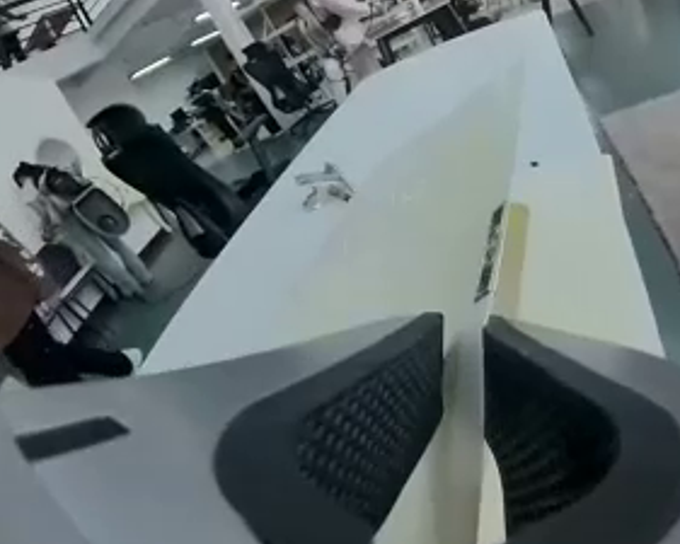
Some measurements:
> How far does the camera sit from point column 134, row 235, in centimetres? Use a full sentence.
The range from the camera to point column 134, row 235 is 410.8 cm.
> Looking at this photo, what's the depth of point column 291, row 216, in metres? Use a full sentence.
Point column 291, row 216 is at a depth of 0.603 m.
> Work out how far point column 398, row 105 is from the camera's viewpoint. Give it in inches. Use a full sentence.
Point column 398, row 105 lies at roughly 27.6 in from the camera.
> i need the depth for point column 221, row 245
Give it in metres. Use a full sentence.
Seen from the camera, point column 221, row 245 lies at a depth of 1.719 m.
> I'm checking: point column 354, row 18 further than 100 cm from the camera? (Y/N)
Y
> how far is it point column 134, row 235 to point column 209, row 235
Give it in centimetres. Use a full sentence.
The vector from point column 134, row 235 to point column 209, row 235 has a length of 293.2 cm.
